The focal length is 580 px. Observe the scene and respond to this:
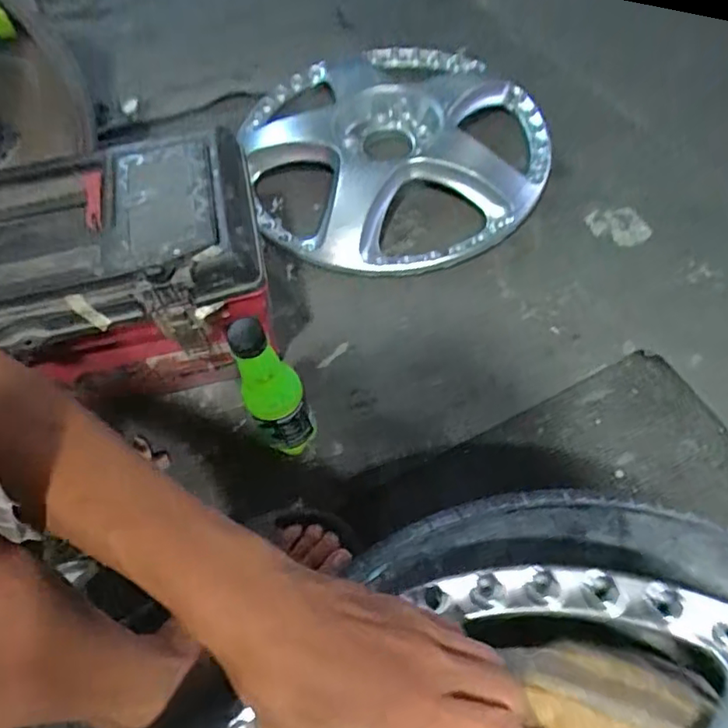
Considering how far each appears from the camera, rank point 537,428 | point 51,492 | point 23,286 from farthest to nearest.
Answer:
point 537,428 > point 23,286 > point 51,492

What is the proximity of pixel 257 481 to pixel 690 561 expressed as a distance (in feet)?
1.369

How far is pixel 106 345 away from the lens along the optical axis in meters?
0.556

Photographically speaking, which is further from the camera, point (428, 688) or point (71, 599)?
point (71, 599)

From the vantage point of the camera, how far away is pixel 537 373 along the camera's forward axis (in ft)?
2.118

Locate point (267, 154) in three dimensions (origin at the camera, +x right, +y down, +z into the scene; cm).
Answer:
(-13.6, -29.5, 80.9)

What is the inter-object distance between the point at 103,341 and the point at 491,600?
0.415 metres

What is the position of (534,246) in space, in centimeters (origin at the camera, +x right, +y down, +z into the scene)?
(21.5, -14.8, 72.5)

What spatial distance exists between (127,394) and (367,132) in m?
0.491

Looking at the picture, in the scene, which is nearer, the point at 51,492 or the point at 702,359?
the point at 51,492

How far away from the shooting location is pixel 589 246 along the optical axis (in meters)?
0.720

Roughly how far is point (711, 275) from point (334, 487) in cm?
51.4

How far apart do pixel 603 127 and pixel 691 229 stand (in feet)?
0.745

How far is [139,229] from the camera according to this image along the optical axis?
532 mm

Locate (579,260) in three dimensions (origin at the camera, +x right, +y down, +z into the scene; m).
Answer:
(0.266, -0.128, 0.712)

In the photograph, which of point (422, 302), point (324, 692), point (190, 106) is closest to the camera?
point (324, 692)

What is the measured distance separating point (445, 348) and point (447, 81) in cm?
42.3

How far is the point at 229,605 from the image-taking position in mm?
262

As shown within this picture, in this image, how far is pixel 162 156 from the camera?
1.901 feet

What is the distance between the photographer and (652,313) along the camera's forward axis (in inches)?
26.32

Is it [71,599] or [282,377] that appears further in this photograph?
[282,377]

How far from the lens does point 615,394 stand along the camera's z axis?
626 mm

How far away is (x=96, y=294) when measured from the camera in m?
0.505
